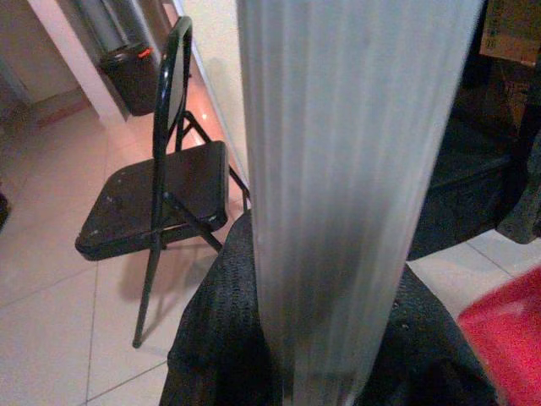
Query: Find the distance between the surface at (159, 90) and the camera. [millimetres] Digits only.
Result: 609
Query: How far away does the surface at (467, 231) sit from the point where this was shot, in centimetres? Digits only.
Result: 91.6
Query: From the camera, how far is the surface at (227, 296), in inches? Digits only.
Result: 2.4
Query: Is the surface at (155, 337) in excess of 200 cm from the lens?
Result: No
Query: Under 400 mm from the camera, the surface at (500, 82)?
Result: No
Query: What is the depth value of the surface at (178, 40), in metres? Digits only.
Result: 0.683
